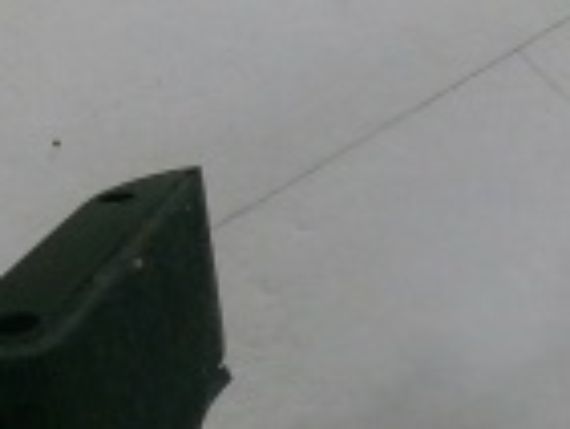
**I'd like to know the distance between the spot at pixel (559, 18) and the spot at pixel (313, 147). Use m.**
0.056 m.

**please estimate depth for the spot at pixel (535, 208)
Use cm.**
14.6 cm.

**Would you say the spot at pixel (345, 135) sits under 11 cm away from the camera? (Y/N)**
N.

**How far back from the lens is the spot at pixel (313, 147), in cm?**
15.8 cm.

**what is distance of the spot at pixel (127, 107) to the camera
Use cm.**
16.7 cm.

